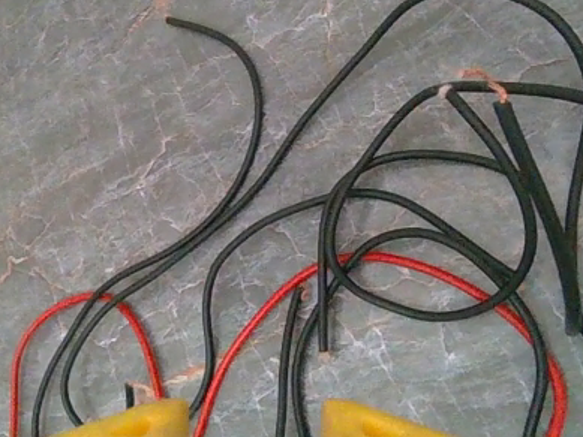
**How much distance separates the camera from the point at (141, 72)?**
The point at (141, 72) sits about 265 millimeters away.

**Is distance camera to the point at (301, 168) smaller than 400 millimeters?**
yes

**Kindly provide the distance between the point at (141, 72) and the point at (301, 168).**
Close to 98 millimeters.

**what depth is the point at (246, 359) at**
I'd say 220 millimeters.

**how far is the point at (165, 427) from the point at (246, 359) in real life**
I get 143 millimeters.

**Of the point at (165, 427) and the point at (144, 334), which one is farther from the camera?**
Looks like the point at (144, 334).

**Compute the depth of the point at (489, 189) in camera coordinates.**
About 192 millimeters from the camera.

